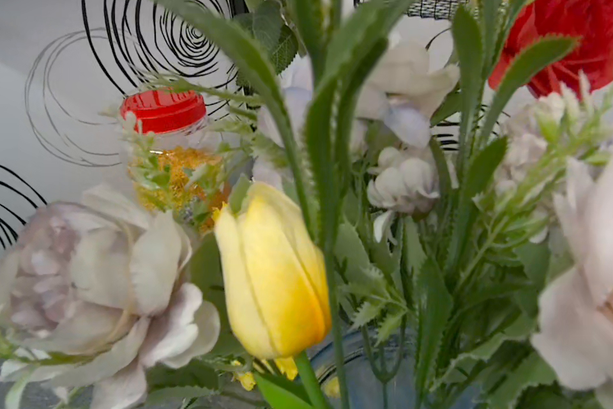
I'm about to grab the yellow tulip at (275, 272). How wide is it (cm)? about 2.6 cm
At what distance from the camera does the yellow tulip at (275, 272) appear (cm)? about 11.0 cm
